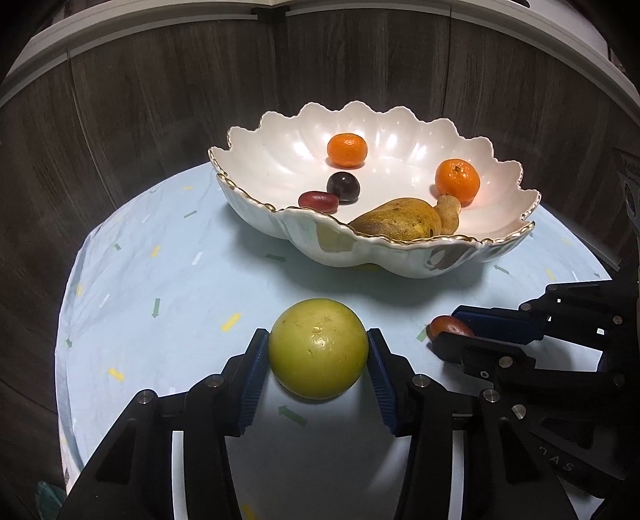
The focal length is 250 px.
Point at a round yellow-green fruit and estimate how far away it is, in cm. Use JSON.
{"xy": [319, 345], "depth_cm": 9.1}
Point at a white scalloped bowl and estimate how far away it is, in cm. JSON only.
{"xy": [274, 163], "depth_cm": 23.9}
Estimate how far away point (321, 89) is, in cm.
42.7
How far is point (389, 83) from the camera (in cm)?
35.4
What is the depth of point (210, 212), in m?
0.223
